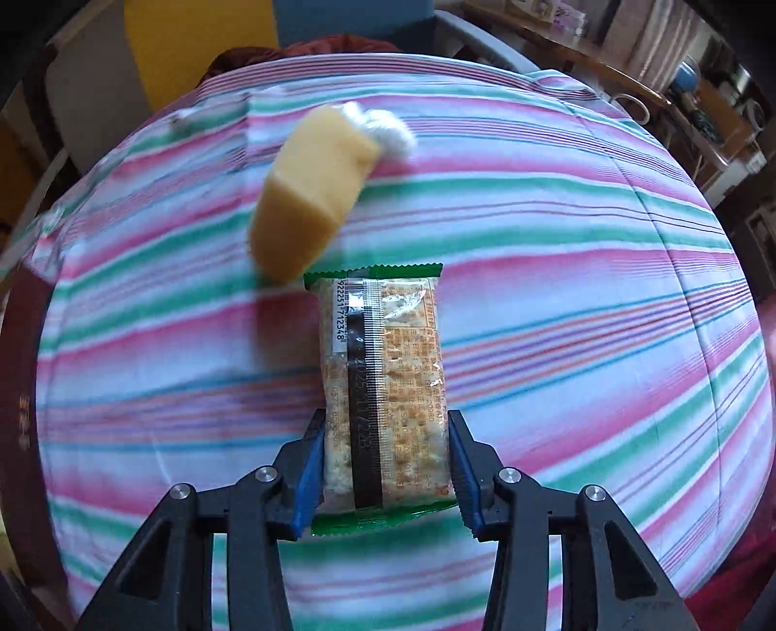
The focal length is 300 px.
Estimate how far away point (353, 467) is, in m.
0.097
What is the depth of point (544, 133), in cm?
19.1
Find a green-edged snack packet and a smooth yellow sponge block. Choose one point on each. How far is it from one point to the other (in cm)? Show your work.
Green-edged snack packet: at (386, 467), depth ≈ 9.7 cm
Smooth yellow sponge block: at (289, 240), depth ≈ 11.4 cm
Offset across the image ≈ 9.4 cm
Depth offset = 11.4 − 9.7 = 1.7 cm
Distance = √(offset across the image² + depth offset²) = √(9.4² + 1.7²) = 9.6 cm
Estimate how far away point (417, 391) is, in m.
0.108
